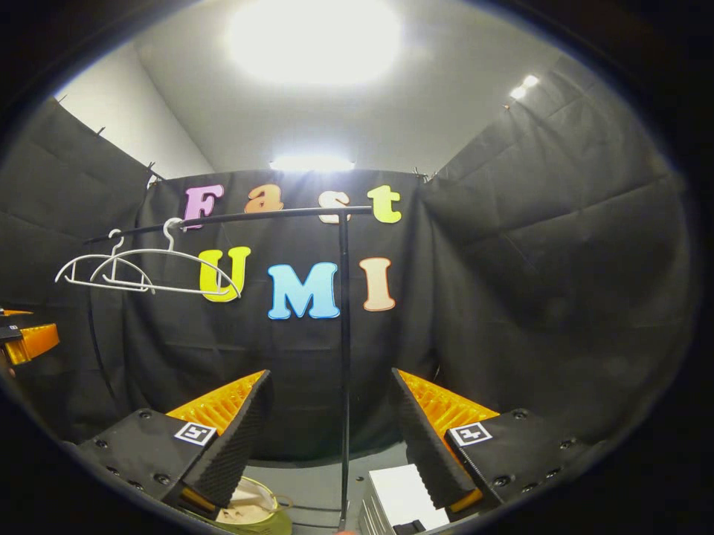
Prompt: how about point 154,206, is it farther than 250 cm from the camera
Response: no

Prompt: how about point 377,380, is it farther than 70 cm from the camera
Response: yes

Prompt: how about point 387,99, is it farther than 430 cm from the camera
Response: no

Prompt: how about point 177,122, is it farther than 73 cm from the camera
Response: yes

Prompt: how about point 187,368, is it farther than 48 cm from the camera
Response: yes

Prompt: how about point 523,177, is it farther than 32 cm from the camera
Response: yes

